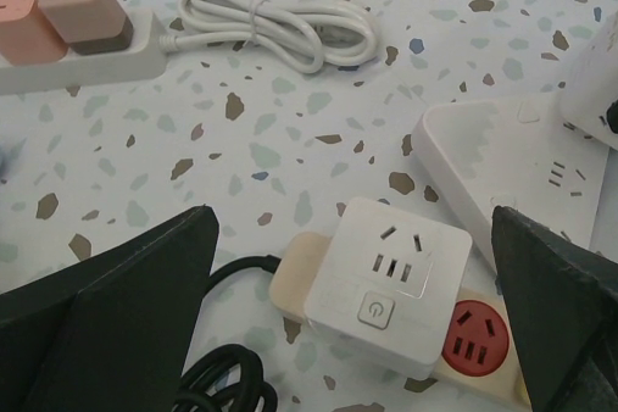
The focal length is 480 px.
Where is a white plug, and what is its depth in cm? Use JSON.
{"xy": [385, 287], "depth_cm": 19.8}
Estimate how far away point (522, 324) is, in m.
0.119
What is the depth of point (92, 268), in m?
0.093
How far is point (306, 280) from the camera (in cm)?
26.1
